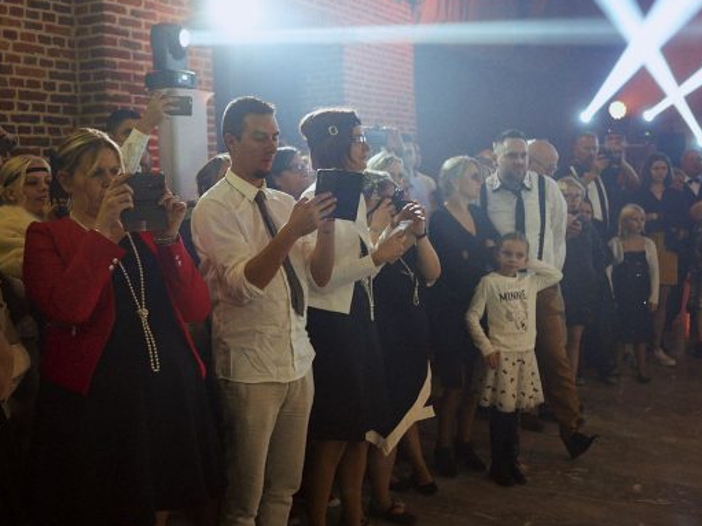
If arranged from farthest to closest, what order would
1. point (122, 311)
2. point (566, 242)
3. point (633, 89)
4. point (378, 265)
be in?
point (633, 89) > point (566, 242) > point (378, 265) > point (122, 311)

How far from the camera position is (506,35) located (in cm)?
1226

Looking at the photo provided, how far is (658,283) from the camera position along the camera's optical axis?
251 inches

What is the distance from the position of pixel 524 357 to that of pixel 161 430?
2.38 m

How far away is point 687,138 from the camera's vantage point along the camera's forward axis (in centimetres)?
1332

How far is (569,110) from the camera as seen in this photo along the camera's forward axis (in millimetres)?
14385

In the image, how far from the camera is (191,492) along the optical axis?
7.63 ft

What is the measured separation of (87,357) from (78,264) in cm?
28

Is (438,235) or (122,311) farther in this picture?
(438,235)

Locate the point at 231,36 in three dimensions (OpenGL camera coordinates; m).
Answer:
(-0.87, 1.64, -5.77)

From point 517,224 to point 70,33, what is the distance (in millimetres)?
2983

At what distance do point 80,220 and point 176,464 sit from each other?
2.52 ft

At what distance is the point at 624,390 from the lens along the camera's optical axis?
5852mm

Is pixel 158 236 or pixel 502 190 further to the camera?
pixel 502 190

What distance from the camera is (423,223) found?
3196 millimetres

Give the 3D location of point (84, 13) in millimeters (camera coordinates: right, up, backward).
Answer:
(-1672, 1566, -4951)

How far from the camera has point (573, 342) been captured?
577cm

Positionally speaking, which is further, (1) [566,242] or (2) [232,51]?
(2) [232,51]

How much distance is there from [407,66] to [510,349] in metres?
5.08

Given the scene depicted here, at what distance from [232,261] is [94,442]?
743 mm

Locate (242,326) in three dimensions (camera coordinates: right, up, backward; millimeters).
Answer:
(-366, -212, -2660)

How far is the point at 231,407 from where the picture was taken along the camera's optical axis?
2645 millimetres

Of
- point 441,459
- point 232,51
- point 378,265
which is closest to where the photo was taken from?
point 378,265
